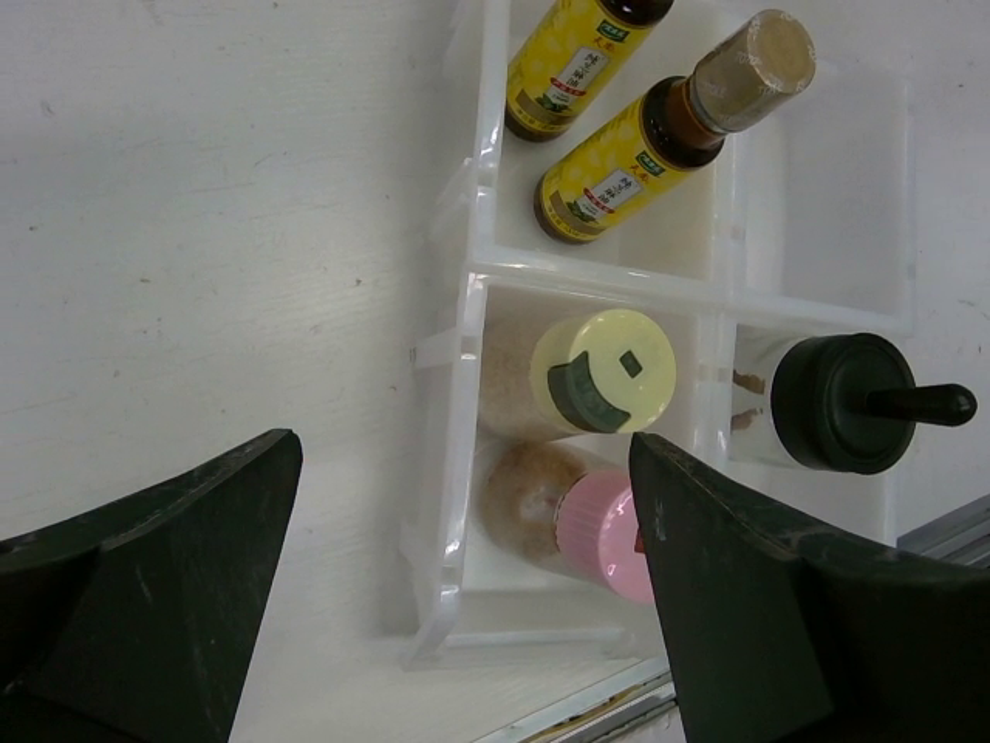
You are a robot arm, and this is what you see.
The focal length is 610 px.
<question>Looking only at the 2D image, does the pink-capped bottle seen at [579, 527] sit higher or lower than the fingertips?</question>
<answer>Lower.</answer>
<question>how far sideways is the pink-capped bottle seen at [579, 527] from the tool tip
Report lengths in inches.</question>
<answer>1.6 in to the right.</answer>
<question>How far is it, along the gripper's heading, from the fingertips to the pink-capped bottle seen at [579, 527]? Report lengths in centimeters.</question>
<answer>2.0 cm.</answer>
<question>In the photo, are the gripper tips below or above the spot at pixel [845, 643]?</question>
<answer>Above.</answer>
